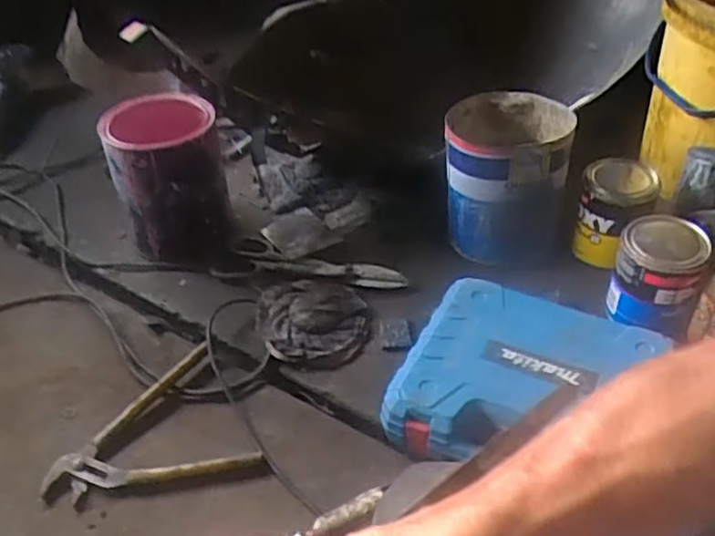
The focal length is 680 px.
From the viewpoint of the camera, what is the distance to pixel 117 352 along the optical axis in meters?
0.87

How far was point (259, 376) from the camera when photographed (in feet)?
2.81

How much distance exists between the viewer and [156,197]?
94.3 centimetres

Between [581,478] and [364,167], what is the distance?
0.80m

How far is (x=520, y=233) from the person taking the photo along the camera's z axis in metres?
0.95

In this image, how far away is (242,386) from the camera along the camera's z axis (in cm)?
82.0

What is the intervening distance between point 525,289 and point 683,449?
59.7 cm

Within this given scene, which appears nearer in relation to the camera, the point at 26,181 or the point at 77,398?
the point at 77,398

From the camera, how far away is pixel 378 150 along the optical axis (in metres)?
0.98

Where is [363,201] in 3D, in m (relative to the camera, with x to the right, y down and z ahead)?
(0.009, -0.104, 1.060)

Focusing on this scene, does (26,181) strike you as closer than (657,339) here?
No

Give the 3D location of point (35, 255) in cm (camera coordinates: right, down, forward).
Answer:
(-51.5, -2.0, 108.0)

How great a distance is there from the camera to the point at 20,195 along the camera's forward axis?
116.6 cm

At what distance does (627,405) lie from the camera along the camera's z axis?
29.3 cm

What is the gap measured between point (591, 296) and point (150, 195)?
0.62 metres

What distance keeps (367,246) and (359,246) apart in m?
0.01

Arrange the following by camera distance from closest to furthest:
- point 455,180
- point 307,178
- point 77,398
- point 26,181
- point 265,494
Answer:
point 265,494 < point 77,398 < point 455,180 < point 307,178 < point 26,181

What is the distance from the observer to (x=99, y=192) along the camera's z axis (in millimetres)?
1112

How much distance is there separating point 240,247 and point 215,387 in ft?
0.87

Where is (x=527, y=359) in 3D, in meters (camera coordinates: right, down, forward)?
(0.188, 0.101, 0.747)

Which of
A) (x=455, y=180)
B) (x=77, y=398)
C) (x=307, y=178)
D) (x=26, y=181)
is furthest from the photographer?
(x=26, y=181)

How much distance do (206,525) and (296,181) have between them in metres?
0.55
